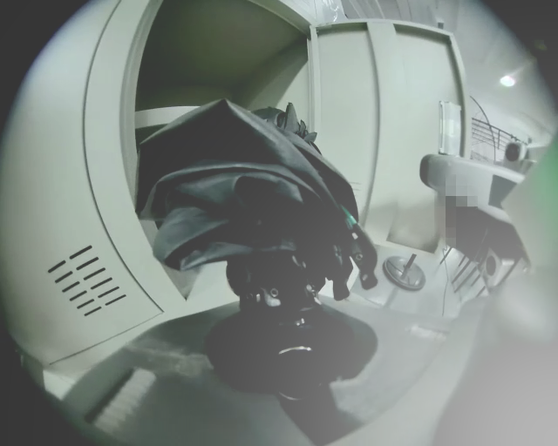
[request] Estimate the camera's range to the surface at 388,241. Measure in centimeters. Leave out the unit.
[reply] 19.4
